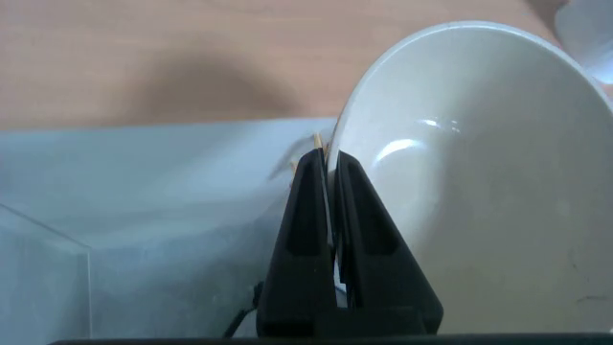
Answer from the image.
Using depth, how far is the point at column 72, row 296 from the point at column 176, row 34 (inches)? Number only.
26.3
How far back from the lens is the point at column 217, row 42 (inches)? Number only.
11.4
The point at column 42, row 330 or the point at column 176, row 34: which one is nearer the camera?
point at column 176, row 34
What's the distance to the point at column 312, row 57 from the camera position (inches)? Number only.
12.5
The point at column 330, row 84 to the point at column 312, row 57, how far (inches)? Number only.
1.3
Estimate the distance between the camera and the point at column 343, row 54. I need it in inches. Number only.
13.0
